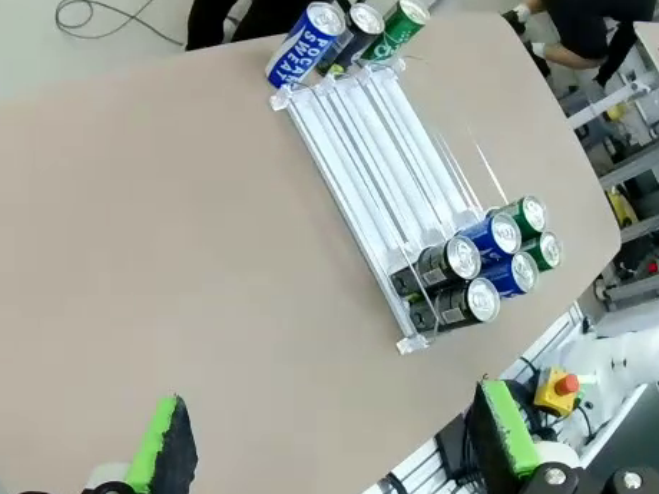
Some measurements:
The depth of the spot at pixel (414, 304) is 65.6 centimetres.
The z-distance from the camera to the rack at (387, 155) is 73.5 centimetres.
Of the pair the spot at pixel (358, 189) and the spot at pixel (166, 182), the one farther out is the spot at pixel (358, 189).
